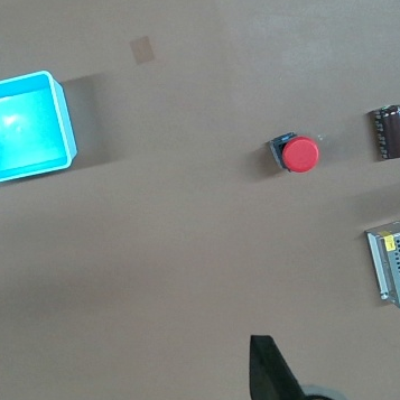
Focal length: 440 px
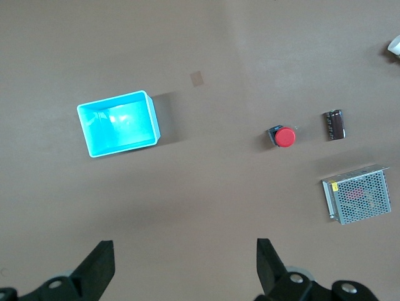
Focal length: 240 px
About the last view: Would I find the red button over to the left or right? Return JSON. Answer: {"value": "right"}
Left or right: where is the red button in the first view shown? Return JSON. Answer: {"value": "right"}
